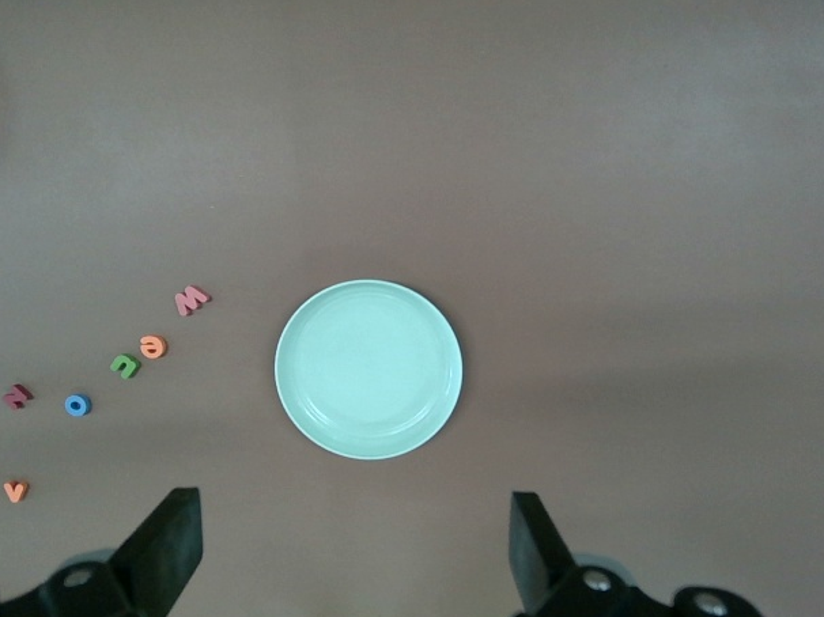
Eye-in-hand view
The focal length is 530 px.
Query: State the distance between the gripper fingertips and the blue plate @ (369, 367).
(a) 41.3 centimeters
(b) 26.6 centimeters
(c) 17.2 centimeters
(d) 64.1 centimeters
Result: a
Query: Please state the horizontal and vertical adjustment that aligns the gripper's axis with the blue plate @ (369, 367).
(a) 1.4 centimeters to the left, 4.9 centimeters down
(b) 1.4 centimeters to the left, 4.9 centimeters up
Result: a
